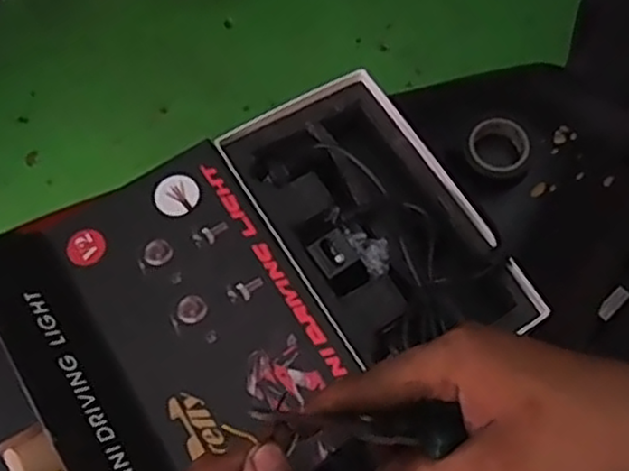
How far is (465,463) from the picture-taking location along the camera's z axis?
28.3 centimetres

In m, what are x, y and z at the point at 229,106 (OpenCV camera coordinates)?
(-0.202, -0.305, 1.756)

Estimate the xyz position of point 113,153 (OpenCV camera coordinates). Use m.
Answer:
(-0.465, -0.187, 1.716)

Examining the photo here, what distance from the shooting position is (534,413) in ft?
0.922

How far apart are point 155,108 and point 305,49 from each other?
392 mm

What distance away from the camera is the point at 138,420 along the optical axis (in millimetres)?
416

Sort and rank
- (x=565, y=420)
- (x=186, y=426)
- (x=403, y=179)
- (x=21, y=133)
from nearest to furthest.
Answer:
(x=565, y=420) < (x=186, y=426) < (x=403, y=179) < (x=21, y=133)

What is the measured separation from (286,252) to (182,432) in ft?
0.415

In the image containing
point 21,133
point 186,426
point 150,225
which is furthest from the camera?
point 21,133

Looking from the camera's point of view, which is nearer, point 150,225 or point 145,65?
point 150,225

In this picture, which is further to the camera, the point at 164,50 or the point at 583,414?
the point at 164,50

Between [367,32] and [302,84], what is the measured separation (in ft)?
0.694

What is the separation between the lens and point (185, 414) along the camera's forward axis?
0.419 m

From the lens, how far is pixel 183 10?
1.892 m

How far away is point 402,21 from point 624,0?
1045 mm

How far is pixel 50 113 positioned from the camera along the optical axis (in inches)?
70.42

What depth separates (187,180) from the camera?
47.7 cm

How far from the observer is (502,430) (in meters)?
0.283

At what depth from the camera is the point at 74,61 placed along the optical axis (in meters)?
1.843

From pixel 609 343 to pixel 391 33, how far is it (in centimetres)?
97.1

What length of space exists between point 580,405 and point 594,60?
824 mm

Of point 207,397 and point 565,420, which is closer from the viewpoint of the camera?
point 565,420

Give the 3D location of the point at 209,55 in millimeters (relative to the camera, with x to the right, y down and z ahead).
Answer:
(-258, -442, 1826)
